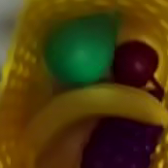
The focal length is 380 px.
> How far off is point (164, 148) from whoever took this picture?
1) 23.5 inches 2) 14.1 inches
2) 14.1 inches
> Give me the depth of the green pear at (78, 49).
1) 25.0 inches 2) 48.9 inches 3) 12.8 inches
3) 12.8 inches
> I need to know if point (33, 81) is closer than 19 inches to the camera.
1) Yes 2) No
1) Yes
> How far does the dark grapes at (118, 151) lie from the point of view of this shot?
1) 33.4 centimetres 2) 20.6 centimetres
1) 33.4 centimetres
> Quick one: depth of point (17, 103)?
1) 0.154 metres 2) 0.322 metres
2) 0.322 metres
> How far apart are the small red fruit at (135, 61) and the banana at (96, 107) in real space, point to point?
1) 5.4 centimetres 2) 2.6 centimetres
1) 5.4 centimetres
